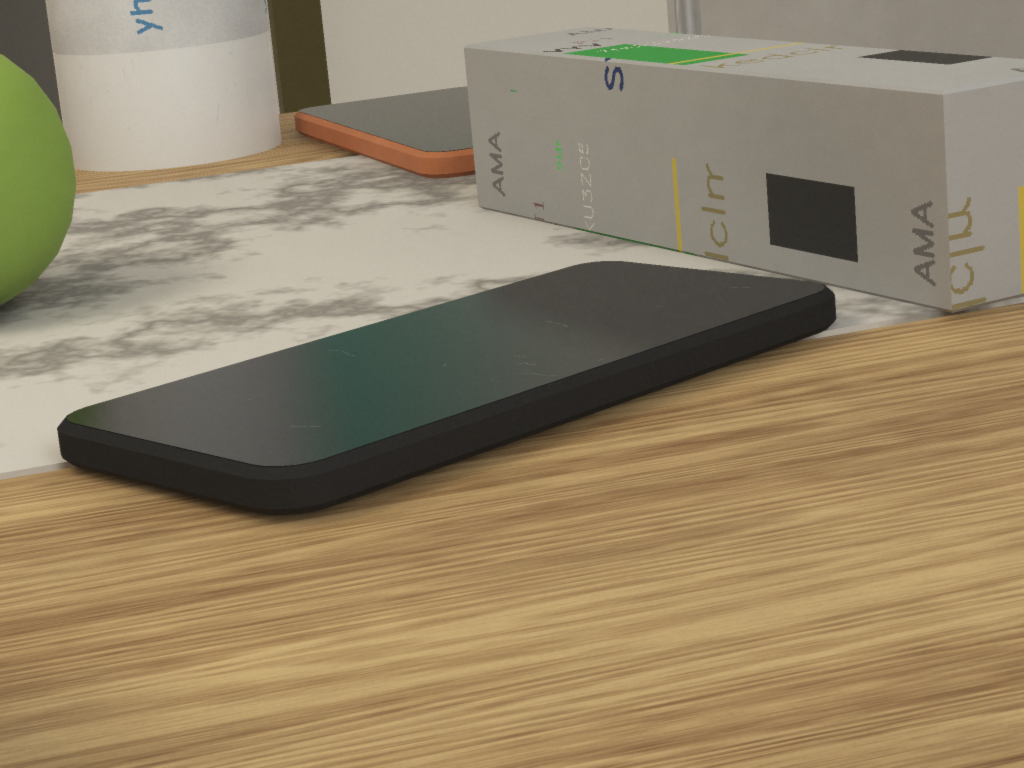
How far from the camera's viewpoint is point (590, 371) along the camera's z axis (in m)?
0.412

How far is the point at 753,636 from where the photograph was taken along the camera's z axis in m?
0.303

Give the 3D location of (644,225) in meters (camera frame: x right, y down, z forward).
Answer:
(0.033, -0.039, 0.560)

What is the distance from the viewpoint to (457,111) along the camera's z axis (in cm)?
77.8

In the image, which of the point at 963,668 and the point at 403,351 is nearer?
the point at 963,668

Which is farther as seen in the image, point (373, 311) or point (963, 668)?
point (373, 311)

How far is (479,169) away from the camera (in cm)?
62.9

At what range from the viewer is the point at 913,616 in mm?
304

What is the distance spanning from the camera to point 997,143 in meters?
0.462

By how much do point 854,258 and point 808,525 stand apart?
0.505ft

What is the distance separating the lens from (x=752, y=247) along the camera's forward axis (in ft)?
1.710

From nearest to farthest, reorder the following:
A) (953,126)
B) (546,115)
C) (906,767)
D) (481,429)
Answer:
(906,767)
(481,429)
(953,126)
(546,115)

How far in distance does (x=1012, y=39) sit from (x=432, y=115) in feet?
14.740

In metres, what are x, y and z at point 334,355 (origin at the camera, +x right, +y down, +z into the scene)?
(-0.035, -0.006, 0.441)

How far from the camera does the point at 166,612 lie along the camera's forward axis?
1.091 ft

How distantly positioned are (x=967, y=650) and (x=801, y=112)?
22.4cm

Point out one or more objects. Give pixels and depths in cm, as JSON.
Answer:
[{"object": "box", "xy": [764, 155], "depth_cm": 51.0}]

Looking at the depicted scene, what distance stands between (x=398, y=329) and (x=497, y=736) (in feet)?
0.621
